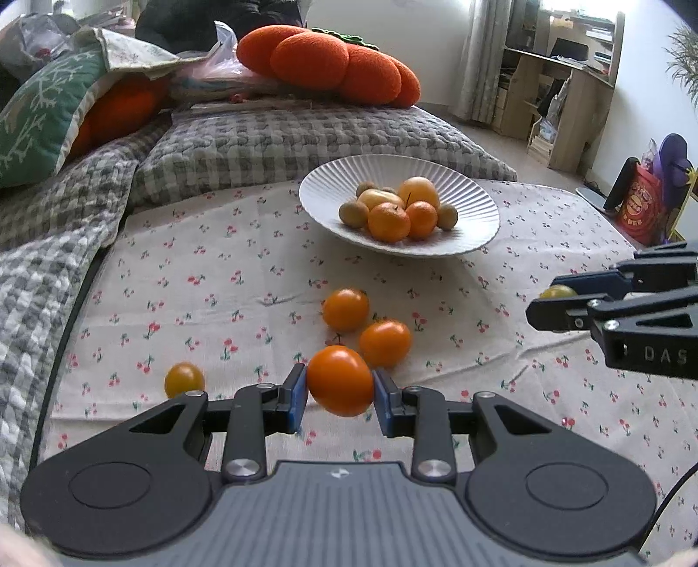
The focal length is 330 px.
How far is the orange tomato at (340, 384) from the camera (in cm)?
15.1
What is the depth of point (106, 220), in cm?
30.5
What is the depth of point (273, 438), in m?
0.19
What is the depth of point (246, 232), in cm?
34.1
